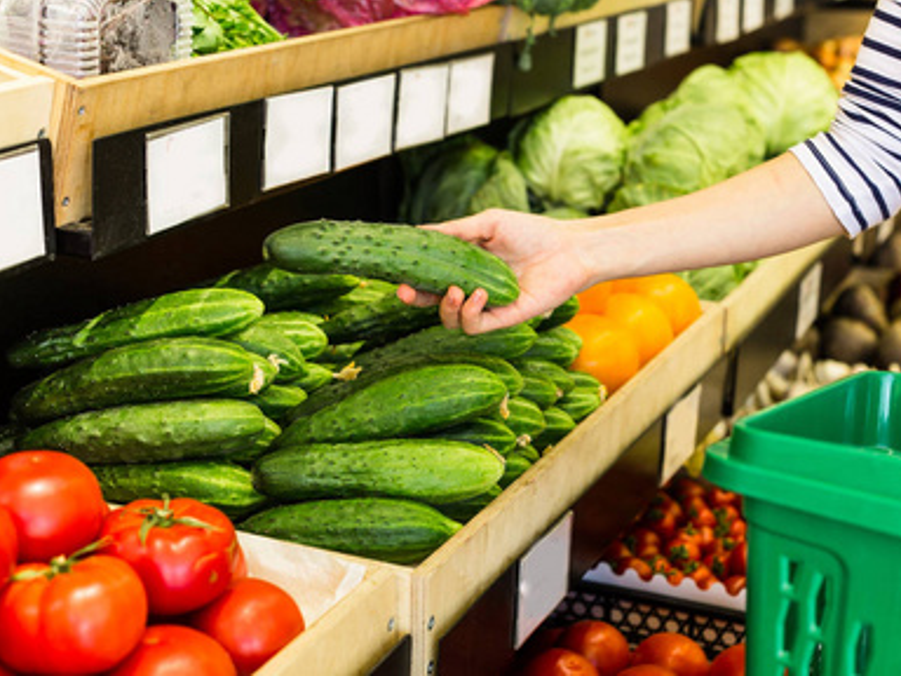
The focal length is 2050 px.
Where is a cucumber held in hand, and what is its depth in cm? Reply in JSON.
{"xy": [393, 257], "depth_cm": 141.5}
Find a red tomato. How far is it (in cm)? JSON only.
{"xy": [174, 550], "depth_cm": 117.7}
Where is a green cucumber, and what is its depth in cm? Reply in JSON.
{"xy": [144, 376], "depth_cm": 138.3}
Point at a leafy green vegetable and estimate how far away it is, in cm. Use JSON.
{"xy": [461, 181], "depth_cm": 207.6}
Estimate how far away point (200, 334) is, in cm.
142.8
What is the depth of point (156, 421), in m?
1.376
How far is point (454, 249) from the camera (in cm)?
142.2
